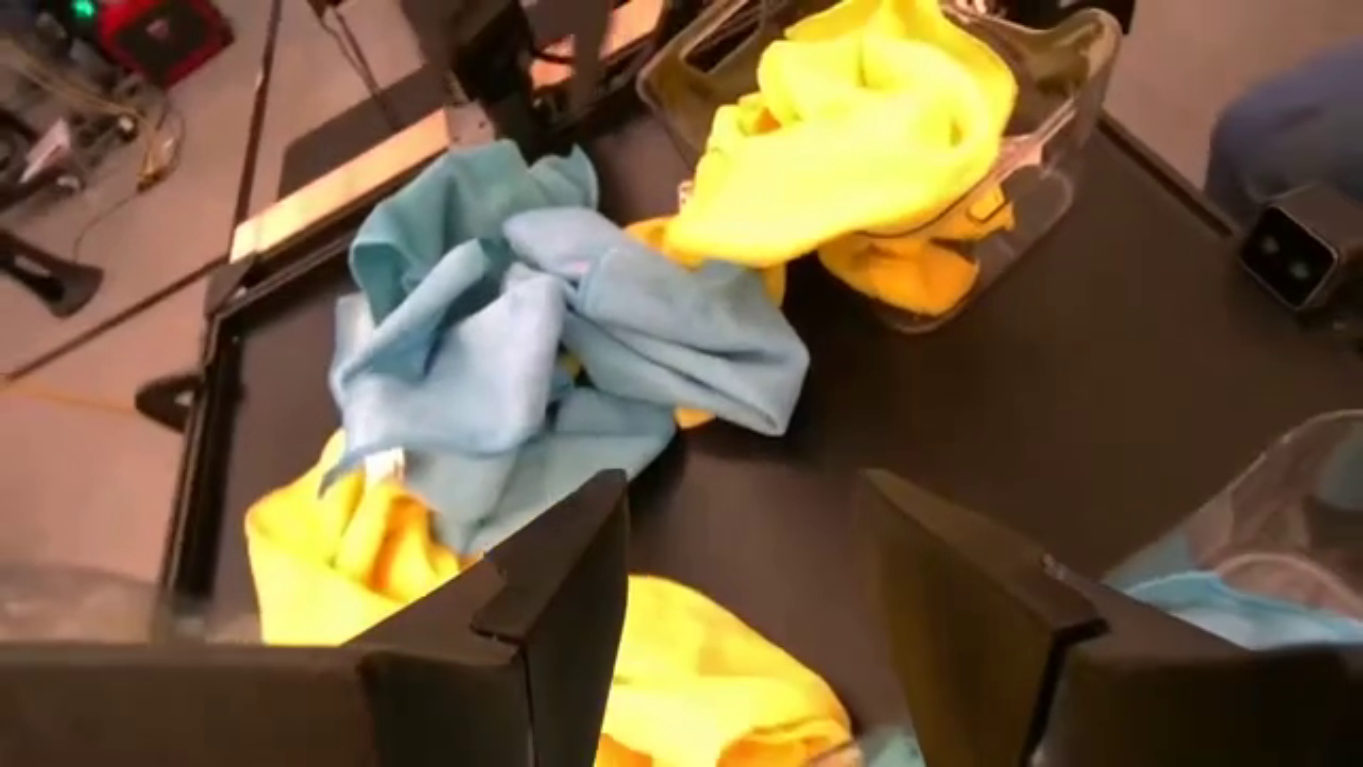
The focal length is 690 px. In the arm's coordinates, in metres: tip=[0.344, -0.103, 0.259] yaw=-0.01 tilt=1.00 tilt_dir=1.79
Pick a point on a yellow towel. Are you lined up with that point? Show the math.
Yellow towel: at (716, 702)
Where the gripper would land if it went straight down: (910, 741)
Error right in the image ~ -0.067 m
Error up in the image ~ 0.009 m
Image right, in the arm's axes = (cos(yaw), sin(yaw)) = (cos(-0.01), sin(-0.01)) = (1.000, -0.010)
Image up, in the arm's axes = (-sin(yaw), cos(yaw)) = (0.010, 1.000)
Move = error right * image right + error up * image up = -0.067 * (1.000, -0.010) + 0.009 * (0.010, 1.000) = (-0.067, 0.010) m
Goal = tip + move = (0.344, -0.103) + (-0.067, 0.010) = (0.277, -0.093) m
Distance to move = sqrt((-0.067)**2 + 0.010**2) = 0.068 m
Lined up (within 0.02 m)? 0.068 >= 0.02, so no
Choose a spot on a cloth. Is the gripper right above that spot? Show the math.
Cloth: at (906, 94)
Where the gripper would land if it went straight down: (910, 741)
Error right in the image ~ 0.061 m
Error up in the image ~ 0.272 m
Image right, in the arm's axes = (cos(yaw), sin(yaw)) = (cos(-0.01), sin(-0.01)) = (1.000, -0.010)
Image up, in the arm's axes = (-sin(yaw), cos(yaw)) = (0.010, 1.000)
Move = error right * image right + error up * image up = 0.061 * (1.000, -0.010) + 0.272 * (0.010, 1.000) = (0.064, 0.271) m
Goal = tip + move = (0.344, -0.103) + (0.064, 0.271) = (0.408, 0.168) m
Distance to move = sqrt(0.064**2 + 0.271**2) = 0.278 m
Lined up (within 0.02 m)? 0.278 >= 0.02, so no
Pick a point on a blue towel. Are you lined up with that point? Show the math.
Blue towel: at (514, 297)
Where the gripper would land if it went straight down: (910, 741)
Error right in the image ~ -0.172 m
Error up in the image ~ 0.230 m
Image right, in the arm's axes = (cos(yaw), sin(yaw)) = (cos(-0.01), sin(-0.01)) = (1.000, -0.010)
Image up, in the arm's axes = (-sin(yaw), cos(yaw)) = (0.010, 1.000)
Move = error right * image right + error up * image up = -0.172 * (1.000, -0.010) + 0.230 * (0.010, 1.000) = (-0.170, 0.232) m
Goal = tip + move = (0.344, -0.103) + (-0.170, 0.232) = (0.174, 0.129) m
Distance to move = sqrt((-0.170)**2 + 0.232**2) = 0.288 m
Lined up (within 0.02 m)? 0.288 >= 0.02, so no
